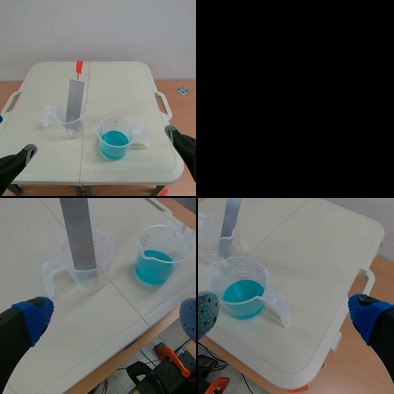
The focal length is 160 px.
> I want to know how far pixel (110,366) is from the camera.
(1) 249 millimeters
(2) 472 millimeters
(2)
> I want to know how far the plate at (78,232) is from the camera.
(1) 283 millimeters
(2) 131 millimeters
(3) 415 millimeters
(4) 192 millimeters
(1)
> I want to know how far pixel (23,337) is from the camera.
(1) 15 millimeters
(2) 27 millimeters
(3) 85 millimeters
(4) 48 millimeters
(3)
